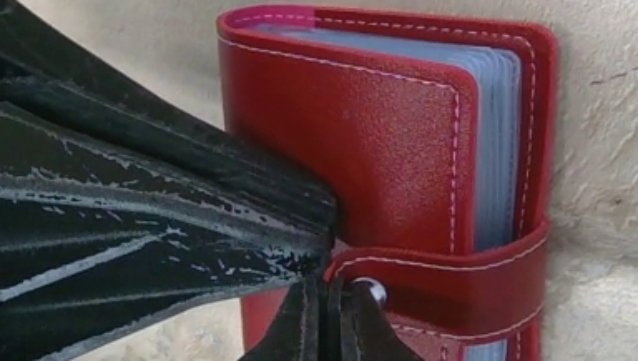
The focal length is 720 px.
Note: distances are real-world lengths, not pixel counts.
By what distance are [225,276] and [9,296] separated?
0.132ft

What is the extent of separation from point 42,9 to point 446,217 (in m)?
0.154

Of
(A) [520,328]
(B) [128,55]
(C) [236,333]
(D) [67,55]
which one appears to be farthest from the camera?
(C) [236,333]

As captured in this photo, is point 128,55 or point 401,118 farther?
point 128,55

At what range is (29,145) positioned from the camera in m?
0.118

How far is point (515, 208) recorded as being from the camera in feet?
0.503

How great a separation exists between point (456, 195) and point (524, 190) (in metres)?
0.021

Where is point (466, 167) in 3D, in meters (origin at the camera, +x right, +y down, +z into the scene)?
(0.028, -0.003, 0.138)

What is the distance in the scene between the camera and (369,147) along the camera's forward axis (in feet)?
0.487

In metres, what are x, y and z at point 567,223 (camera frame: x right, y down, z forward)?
(0.055, 0.010, 0.160)

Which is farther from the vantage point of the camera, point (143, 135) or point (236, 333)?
point (236, 333)

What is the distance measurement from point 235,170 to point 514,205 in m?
0.059

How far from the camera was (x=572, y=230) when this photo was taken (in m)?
0.160

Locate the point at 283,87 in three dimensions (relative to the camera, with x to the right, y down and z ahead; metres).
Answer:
(-0.008, -0.020, 0.156)

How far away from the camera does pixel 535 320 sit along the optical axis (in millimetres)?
164

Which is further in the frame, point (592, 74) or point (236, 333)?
point (236, 333)

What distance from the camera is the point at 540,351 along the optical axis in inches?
6.94

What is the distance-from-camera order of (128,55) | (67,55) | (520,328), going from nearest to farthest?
(67,55)
(520,328)
(128,55)

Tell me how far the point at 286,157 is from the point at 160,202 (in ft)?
0.132

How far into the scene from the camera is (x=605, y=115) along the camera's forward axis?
0.146 metres

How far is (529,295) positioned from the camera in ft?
0.505

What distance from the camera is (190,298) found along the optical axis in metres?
0.150

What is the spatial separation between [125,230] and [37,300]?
0.096 feet
